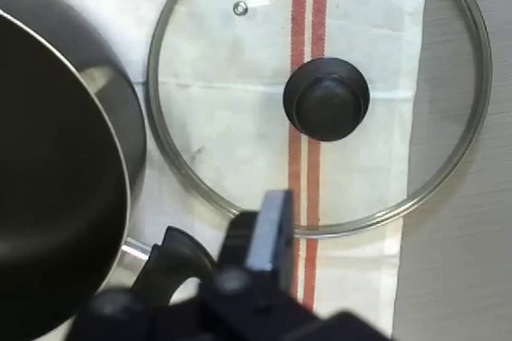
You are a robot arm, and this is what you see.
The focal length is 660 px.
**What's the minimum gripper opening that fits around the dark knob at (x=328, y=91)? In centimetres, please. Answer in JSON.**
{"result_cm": 5.6}

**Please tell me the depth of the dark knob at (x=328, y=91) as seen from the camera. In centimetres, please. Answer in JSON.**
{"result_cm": 42.8}

